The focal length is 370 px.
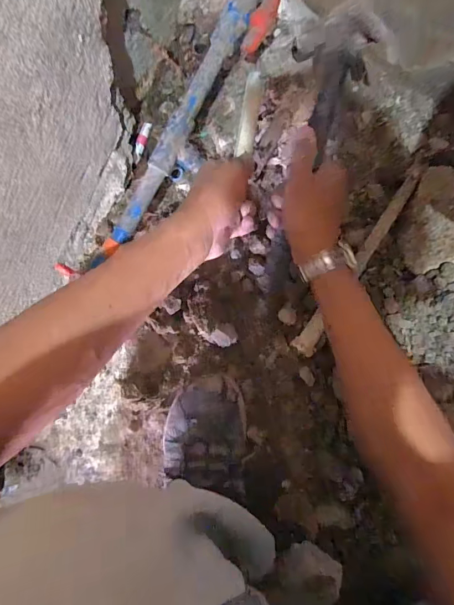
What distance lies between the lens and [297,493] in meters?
0.49

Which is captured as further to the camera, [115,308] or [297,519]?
[297,519]

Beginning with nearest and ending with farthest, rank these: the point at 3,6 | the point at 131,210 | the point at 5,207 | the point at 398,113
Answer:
1. the point at 3,6
2. the point at 5,207
3. the point at 131,210
4. the point at 398,113

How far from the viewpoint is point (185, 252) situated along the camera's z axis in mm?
345

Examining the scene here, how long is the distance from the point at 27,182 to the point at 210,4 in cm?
33.5

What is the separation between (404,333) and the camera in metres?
0.46

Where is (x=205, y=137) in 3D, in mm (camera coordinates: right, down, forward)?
(-30, -233, 522)

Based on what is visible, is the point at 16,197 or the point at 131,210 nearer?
the point at 16,197

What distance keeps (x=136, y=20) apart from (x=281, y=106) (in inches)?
7.82

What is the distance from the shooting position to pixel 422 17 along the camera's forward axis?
37.5cm

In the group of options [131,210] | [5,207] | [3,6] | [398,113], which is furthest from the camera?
[398,113]

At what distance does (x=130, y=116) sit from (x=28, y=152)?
0.17 metres

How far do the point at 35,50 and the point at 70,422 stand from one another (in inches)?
17.95

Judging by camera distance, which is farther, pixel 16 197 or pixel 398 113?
pixel 398 113

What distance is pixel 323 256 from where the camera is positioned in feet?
1.23

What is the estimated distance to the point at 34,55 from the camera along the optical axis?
1.022ft

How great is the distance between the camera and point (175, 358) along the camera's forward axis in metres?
0.52

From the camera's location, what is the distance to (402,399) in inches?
13.08

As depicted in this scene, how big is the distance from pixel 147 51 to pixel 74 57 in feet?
0.58

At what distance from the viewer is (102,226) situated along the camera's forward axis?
527 mm

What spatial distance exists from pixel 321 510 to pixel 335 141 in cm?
49.1

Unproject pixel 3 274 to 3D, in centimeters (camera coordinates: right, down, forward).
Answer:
(-24.9, -3.1, 41.3)

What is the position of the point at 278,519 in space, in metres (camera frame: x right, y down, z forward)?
(0.067, 0.286, 0.487)
